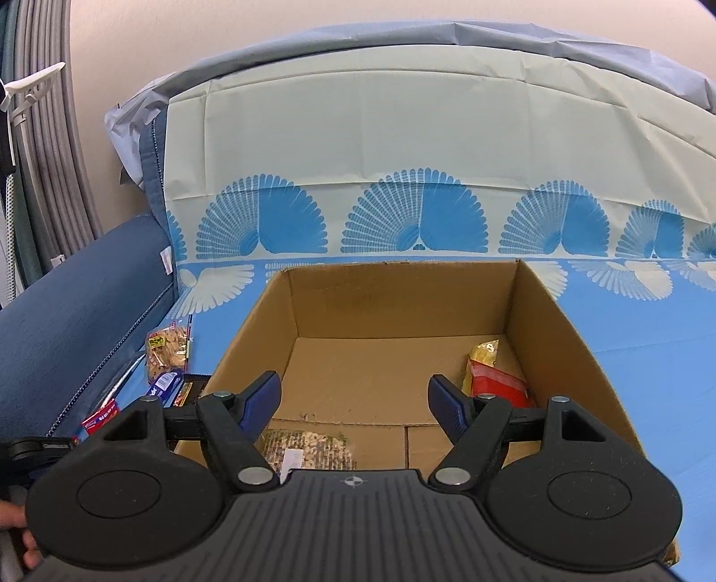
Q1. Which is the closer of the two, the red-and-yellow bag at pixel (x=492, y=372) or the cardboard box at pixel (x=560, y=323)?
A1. The cardboard box

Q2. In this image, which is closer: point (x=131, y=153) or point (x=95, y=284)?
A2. Point (x=95, y=284)

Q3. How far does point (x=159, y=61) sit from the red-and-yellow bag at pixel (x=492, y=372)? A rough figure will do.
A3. About 39 in

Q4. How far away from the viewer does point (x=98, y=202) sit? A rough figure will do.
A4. About 31 in

